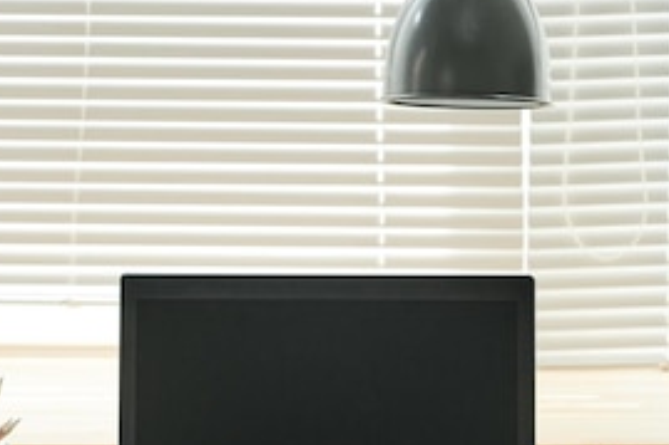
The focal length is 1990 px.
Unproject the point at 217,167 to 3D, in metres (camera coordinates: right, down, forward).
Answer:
(-0.15, -0.07, 2.58)

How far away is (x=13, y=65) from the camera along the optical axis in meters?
2.58

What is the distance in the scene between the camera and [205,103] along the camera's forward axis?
2.58 meters

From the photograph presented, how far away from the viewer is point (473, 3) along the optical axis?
192 cm

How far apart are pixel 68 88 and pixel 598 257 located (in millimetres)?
716

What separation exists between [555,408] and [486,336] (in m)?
0.38

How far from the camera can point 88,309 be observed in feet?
9.11

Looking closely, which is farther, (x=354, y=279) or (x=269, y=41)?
(x=269, y=41)

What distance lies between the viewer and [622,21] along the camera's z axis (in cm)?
258

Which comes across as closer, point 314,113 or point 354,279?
point 354,279

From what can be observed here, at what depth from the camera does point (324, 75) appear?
8.44ft

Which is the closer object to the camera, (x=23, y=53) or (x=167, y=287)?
(x=167, y=287)

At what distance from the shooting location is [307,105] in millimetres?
2582

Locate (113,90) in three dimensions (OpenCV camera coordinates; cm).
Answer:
(-29, -17, 257)

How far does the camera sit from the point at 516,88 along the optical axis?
1925mm

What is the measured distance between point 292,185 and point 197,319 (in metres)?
0.57

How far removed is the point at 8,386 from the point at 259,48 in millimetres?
540

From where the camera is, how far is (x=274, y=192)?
2.58m

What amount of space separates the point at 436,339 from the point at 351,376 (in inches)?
3.7

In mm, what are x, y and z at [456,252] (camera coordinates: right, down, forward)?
(157, 39, 2579)

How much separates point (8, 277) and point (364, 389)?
0.72 meters
